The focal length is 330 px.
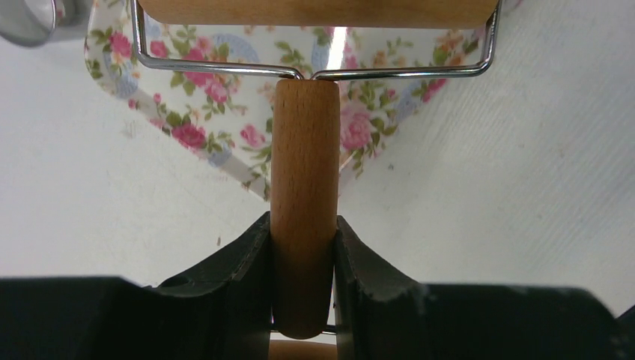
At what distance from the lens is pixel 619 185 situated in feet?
0.704

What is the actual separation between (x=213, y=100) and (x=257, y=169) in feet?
0.214

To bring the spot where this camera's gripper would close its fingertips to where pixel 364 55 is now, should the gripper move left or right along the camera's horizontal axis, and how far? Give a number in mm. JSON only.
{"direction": "right", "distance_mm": 37}

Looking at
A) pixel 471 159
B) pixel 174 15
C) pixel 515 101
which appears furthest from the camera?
pixel 471 159

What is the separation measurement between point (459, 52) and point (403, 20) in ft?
0.378

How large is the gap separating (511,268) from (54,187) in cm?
45.2

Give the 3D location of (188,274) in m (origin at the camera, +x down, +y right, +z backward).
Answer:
(0.022, -0.032, -0.080)

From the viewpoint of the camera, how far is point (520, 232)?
0.247 m

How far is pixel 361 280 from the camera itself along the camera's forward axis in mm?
75

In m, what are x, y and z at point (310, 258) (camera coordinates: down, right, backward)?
(0.025, -0.002, -0.110)

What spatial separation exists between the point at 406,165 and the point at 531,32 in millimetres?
109

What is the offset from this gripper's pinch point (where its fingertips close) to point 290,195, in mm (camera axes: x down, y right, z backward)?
(-13, -3, 43)

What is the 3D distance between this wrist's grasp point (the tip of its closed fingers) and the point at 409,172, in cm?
12.4

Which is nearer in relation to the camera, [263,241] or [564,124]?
[263,241]

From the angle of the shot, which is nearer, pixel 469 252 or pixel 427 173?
pixel 427 173

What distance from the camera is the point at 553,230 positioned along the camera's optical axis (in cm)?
24.0

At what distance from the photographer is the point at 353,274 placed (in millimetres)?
80

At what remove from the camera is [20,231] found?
15.62 inches

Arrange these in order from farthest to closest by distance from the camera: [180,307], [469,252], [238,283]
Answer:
[469,252]
[238,283]
[180,307]

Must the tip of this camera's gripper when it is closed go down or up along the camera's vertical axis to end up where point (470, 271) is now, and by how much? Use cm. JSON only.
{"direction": "down", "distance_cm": 5.7}

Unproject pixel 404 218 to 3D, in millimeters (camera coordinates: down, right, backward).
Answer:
(28, 73, -264)

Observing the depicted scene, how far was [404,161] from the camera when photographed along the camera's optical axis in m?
0.240

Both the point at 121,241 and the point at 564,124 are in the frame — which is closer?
the point at 564,124

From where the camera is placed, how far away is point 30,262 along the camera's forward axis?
16.79 inches

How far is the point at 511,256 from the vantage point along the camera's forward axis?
259 mm

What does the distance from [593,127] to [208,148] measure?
27.0 centimetres
